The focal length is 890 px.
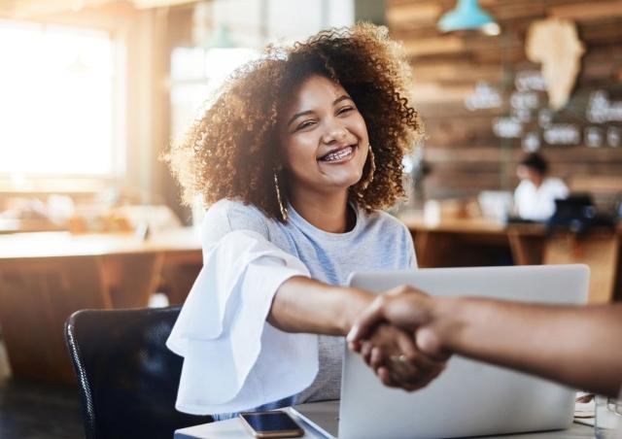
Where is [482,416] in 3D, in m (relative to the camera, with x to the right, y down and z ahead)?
(0.24, 0.28, 1.25)

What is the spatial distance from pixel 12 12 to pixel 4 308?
16.6 ft

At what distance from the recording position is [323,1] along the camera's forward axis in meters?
10.8

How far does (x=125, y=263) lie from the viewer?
5223 mm

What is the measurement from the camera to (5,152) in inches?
366

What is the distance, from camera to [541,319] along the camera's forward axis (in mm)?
889

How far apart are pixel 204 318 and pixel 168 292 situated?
4.77 m

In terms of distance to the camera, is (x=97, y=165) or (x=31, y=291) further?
(x=97, y=165)

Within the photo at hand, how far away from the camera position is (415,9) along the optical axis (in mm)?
9508

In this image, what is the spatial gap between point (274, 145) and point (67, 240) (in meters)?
3.52

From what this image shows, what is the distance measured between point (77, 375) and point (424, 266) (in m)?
5.62

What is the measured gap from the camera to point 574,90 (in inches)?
328

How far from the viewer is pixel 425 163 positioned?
351 inches

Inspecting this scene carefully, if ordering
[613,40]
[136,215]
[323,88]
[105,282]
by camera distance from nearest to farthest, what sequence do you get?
[323,88] < [105,282] < [136,215] < [613,40]

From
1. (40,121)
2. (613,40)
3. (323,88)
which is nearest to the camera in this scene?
(323,88)

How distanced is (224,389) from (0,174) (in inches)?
329

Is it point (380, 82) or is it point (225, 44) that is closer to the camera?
point (380, 82)

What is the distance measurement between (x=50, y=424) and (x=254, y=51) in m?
2.73

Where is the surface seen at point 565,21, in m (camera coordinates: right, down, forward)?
(2.38, -1.85, 8.33)

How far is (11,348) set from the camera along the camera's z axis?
5348mm

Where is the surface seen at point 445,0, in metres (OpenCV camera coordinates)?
(1.40, -2.27, 9.22)

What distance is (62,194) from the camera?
934 centimetres

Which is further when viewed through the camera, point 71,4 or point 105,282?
point 71,4
